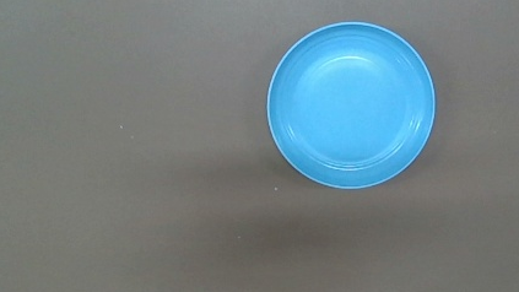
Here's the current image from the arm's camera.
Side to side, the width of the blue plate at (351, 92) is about 0.197 m.
